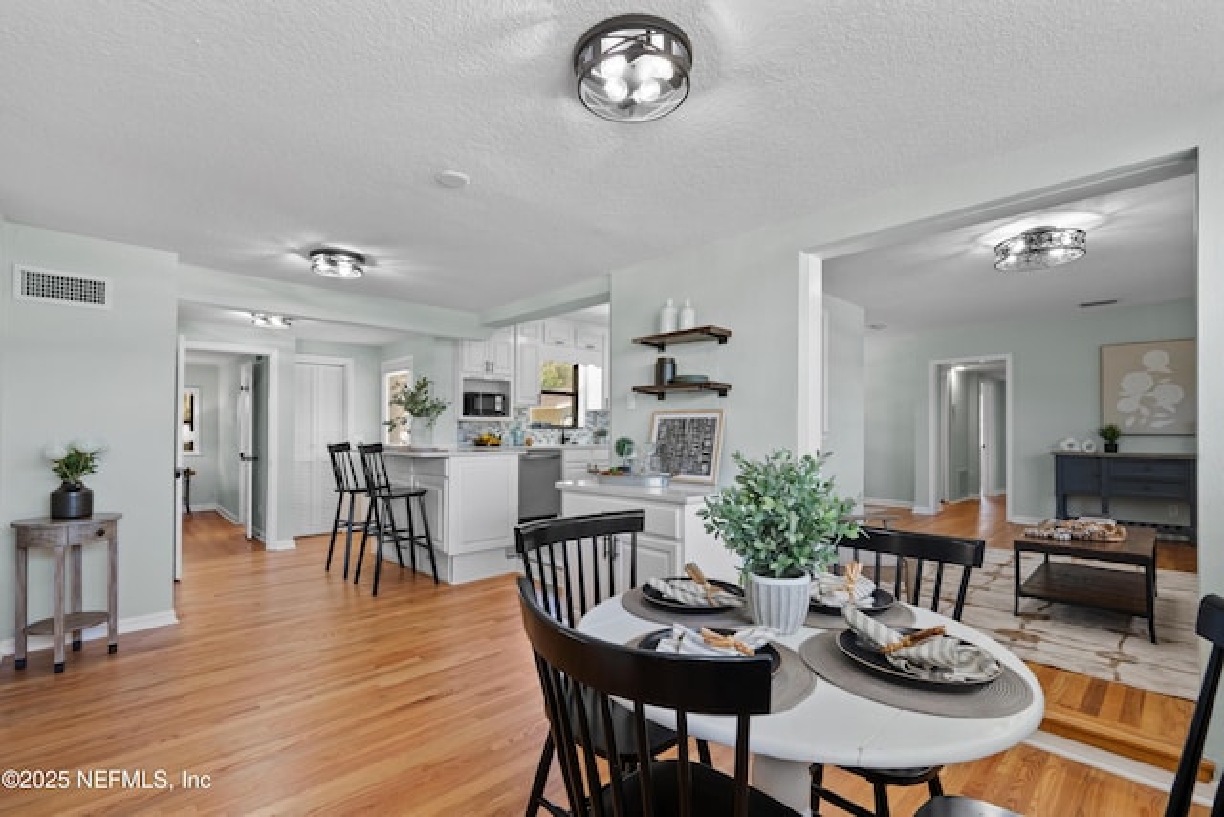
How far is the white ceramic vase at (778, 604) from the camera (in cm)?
129.5
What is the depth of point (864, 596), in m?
1.494
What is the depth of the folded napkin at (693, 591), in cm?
153.9
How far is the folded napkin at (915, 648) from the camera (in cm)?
110.4
